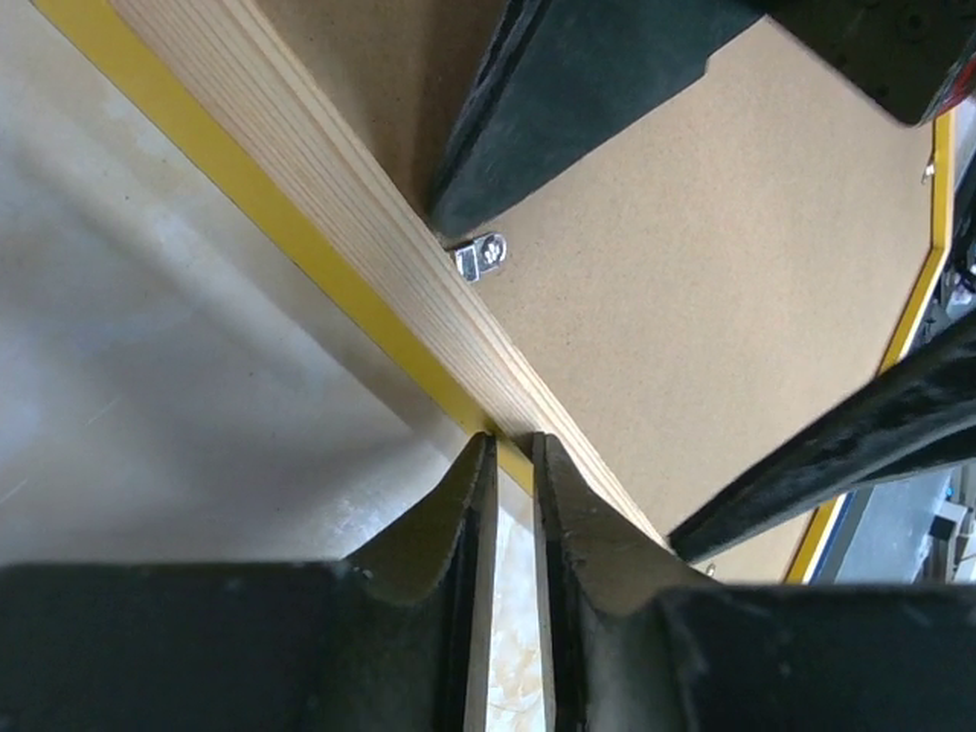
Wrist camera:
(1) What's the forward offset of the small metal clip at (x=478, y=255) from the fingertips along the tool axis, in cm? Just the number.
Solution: 2.3
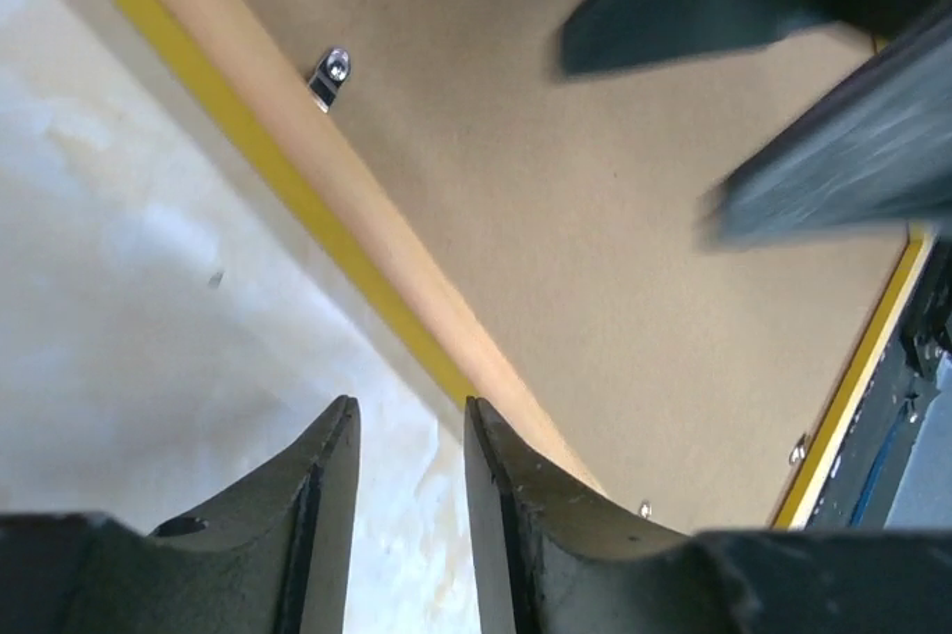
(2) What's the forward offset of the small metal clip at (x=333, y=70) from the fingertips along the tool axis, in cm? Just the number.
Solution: 7.1
